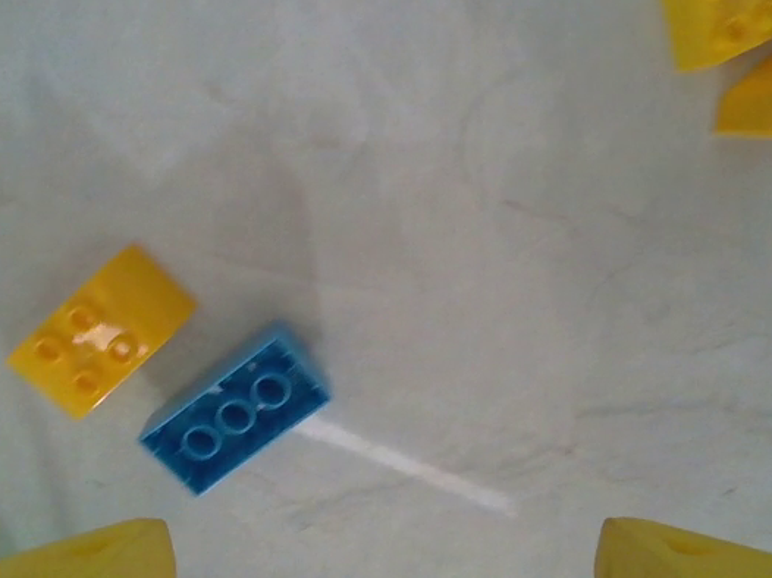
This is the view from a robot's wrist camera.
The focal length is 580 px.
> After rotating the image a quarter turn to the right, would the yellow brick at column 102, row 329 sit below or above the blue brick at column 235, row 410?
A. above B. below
A.
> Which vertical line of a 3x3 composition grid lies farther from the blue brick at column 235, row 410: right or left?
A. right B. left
A.
